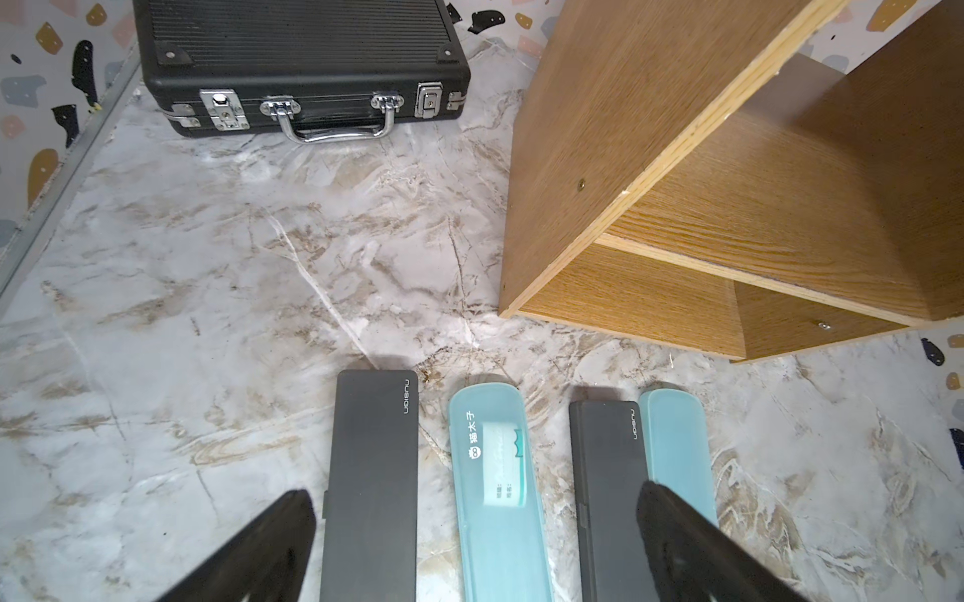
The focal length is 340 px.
In the approach direction, what's the distance between the fingertips and the briefcase, in inches?
12.6 inches.

how much sideways and how much vertical for the gripper to target the briefcase
(in inches)
Left by 5.8 inches / up by 5.4 inches.

What is the depth gap between the gripper fingertips and the teal case @ x=497, y=494, along the approach direction only, in inches?
5.3 inches.

Is the teal case @ x=497, y=494 on the left or right of the gripper as seen in the photo?
Right.

